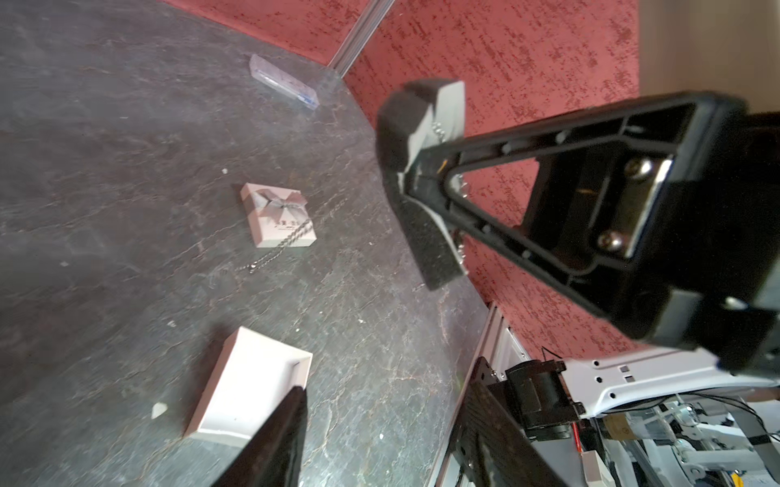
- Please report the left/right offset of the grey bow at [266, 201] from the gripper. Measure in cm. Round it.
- left: 14 centimetres
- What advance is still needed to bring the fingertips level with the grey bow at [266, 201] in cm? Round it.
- 25 centimetres
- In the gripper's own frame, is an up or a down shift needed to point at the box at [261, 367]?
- down
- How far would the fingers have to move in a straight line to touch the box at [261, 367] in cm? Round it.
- 21 centimetres
